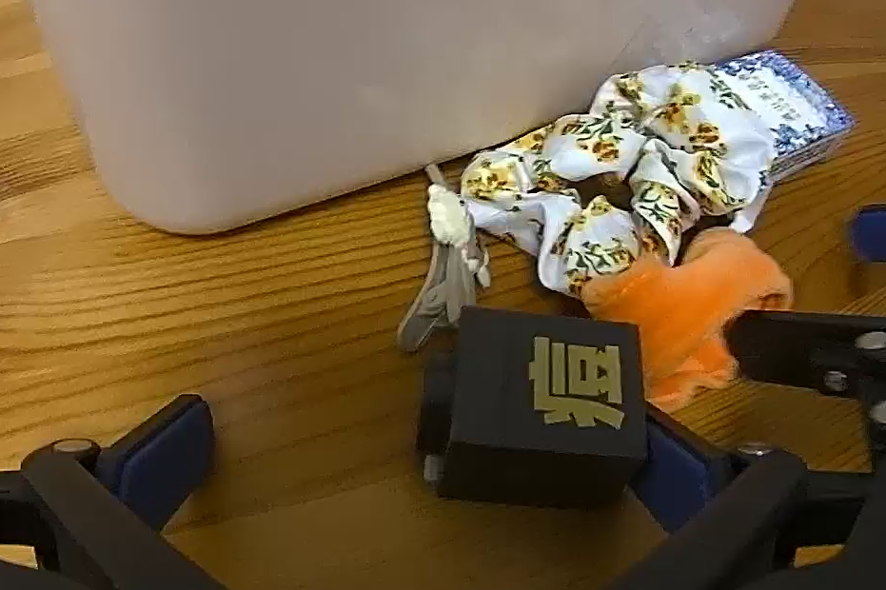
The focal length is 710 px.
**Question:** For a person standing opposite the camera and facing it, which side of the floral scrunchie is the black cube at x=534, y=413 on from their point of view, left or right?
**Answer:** right

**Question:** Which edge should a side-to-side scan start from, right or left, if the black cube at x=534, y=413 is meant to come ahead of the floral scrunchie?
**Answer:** left

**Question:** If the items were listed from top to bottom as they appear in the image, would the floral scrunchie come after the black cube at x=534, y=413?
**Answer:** no

